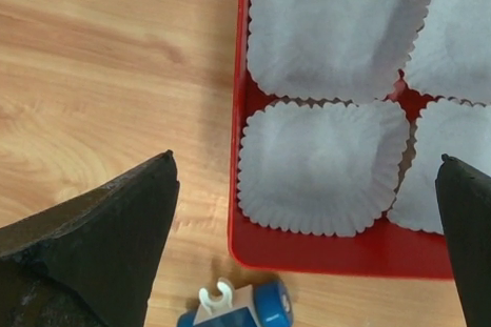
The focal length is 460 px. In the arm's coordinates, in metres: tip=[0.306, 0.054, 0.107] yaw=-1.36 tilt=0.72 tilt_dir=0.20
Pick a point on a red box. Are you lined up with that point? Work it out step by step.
Red box: pixel (393, 251)
Going straight down, the gripper lands at: (306, 121)
Gap right in the image ≈ 0.042 m
Gap up in the image ≈ -0.060 m
Image right, in the arm's axes = (cos(yaw), sin(yaw)) = (cos(-1.36), sin(-1.36)) = (0.209, -0.978)
Image up, in the arm's axes = (-sin(yaw), cos(yaw)) = (0.978, 0.209)
Move = gap right × image right + gap up × image up = 0.042 × (0.209, -0.978) + (-0.060) × (0.978, 0.209) = (-0.050, -0.054) m
Target = tip + move = (0.306, 0.054) + (-0.050, -0.054) = (0.256, 0.000) m
Length of the move = √((-0.050)² + (-0.054)²) = 0.074 m
Lined up (within 0.02 m)? 0.074 ≥ 0.02, so no
